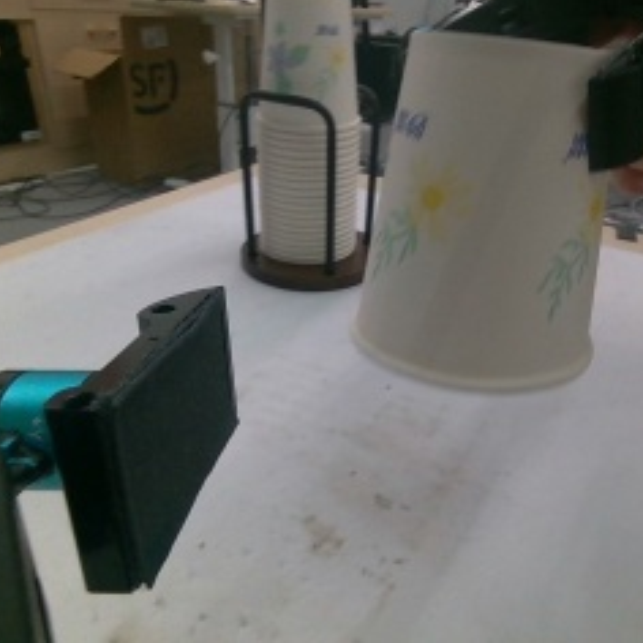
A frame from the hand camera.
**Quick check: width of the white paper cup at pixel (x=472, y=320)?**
about 5.4 centimeters

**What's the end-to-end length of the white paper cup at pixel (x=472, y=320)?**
about 7.8 centimeters

